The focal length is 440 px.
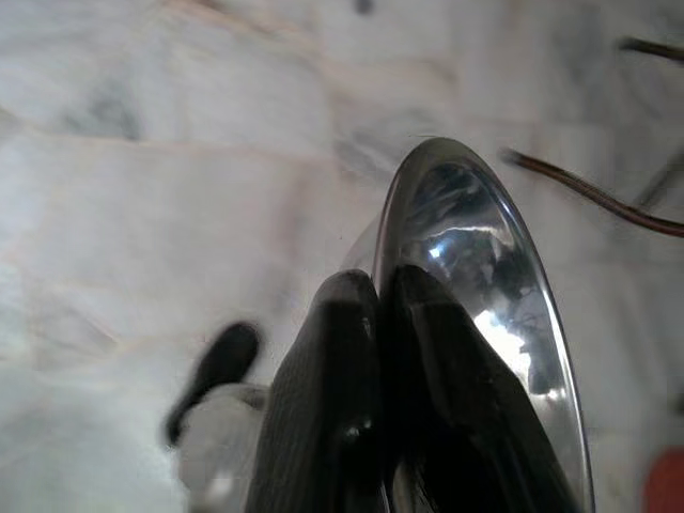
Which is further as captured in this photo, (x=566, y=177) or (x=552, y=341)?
(x=566, y=177)

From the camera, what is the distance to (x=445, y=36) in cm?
82.4

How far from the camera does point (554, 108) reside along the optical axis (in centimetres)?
85.7

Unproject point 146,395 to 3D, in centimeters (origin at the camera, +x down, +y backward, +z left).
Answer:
(19.7, -60.4, 28.3)

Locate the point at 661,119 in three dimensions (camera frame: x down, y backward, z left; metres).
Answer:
(-0.298, -0.924, -0.680)

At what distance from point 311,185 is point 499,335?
54.8 cm

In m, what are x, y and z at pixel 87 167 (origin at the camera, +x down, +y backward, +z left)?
(-0.129, -0.614, 0.375)

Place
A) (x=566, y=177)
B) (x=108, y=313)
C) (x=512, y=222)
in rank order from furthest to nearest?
(x=566, y=177) > (x=108, y=313) > (x=512, y=222)

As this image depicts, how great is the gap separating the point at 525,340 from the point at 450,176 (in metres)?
0.096

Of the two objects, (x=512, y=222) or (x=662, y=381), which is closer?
(x=512, y=222)

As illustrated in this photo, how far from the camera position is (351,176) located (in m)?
0.747

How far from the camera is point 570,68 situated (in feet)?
2.864

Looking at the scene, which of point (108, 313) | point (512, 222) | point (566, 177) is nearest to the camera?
point (512, 222)

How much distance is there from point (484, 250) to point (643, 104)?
0.974m

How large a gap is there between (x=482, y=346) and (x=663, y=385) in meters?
1.057

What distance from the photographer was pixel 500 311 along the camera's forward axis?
205 millimetres

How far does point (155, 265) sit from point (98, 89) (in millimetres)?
276

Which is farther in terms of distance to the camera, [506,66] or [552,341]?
[506,66]

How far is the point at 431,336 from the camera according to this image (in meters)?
0.068

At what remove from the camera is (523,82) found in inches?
33.30

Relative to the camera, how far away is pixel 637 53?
0.920 metres

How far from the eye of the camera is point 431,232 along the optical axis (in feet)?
0.592

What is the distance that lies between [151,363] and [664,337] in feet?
3.212
